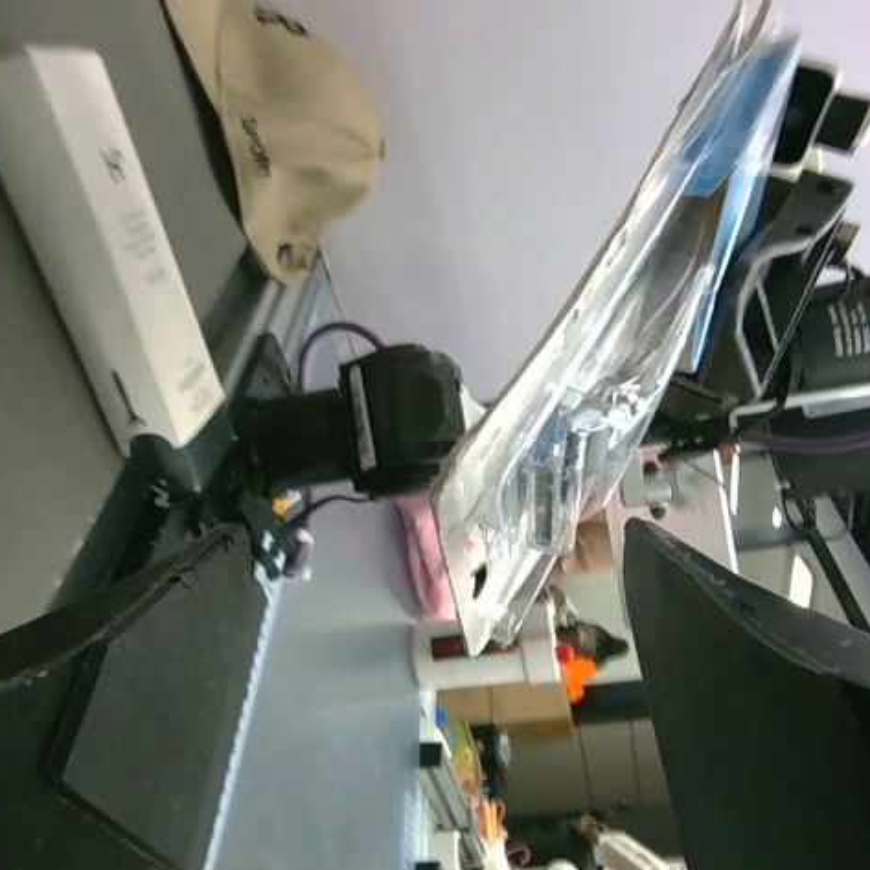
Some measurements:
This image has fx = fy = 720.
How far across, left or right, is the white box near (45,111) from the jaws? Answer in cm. left by 14.6
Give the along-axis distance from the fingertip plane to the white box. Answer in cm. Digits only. 18.3
